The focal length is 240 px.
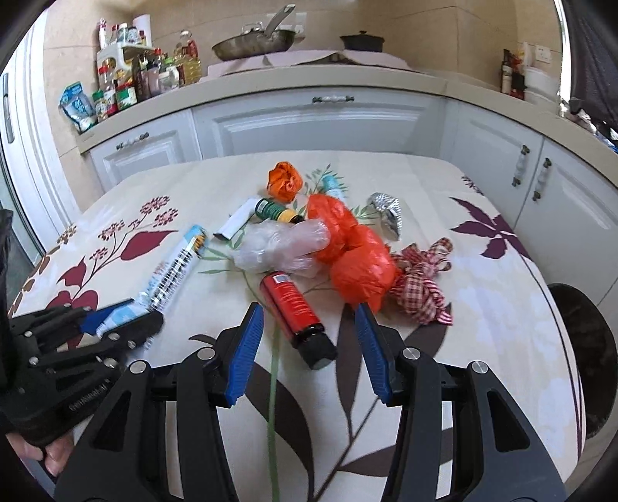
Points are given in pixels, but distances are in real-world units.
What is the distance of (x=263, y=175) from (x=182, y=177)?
0.177 meters

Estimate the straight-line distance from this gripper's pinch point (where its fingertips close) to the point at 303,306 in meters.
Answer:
0.016

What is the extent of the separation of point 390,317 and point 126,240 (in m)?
0.321

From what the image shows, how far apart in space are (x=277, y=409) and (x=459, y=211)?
0.924ft

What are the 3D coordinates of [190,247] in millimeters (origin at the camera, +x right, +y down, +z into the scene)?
(-101, -2, 184)

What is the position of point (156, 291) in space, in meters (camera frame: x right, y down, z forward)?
(-0.116, 0.032, 0.150)

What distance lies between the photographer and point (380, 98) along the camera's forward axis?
1.928 ft

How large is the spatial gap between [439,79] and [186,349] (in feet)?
2.921

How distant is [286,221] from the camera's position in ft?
0.717

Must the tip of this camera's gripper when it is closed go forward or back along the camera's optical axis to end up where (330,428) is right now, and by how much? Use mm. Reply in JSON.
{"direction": "back", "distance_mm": 26}

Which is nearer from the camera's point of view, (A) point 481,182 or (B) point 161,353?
(B) point 161,353

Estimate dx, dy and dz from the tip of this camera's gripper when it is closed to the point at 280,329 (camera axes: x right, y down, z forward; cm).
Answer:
(-2.1, 1.8, 2.6)

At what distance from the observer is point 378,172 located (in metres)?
0.336

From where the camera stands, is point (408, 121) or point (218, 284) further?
point (408, 121)

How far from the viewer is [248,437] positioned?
0.326 ft

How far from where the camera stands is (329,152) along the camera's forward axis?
41.4cm

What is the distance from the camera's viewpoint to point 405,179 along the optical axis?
31.8 centimetres

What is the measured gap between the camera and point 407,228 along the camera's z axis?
23.0cm

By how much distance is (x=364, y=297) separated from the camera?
14.0cm

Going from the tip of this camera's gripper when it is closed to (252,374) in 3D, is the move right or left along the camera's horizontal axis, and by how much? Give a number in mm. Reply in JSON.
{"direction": "left", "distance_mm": 37}

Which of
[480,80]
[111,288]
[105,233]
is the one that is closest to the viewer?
[111,288]

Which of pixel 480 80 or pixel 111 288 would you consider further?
pixel 480 80

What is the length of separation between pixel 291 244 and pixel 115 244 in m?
0.269

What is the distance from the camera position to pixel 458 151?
0.641 m

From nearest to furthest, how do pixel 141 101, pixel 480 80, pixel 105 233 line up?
pixel 105 233, pixel 141 101, pixel 480 80

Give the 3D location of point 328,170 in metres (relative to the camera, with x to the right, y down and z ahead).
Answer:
(0.028, -0.119, 0.347)

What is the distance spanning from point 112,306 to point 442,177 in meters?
0.440
